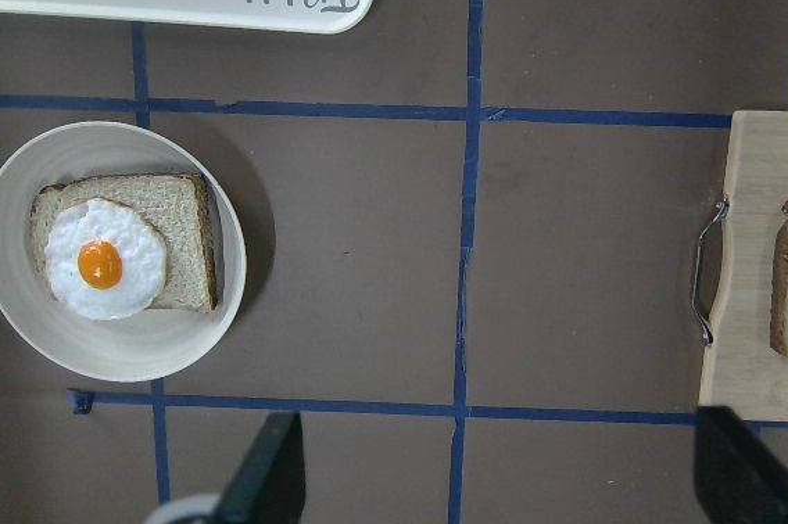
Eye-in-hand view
- teleop check: sideways distance from claw to the plate at (x=149, y=344)?
- 0.245 metres to the left
- Left or right: where is the fried egg at (x=106, y=254) relative to the jaws?
- left
- would 0.48 metres of forward travel leave the gripper short of the plate at (x=149, y=344)
- no
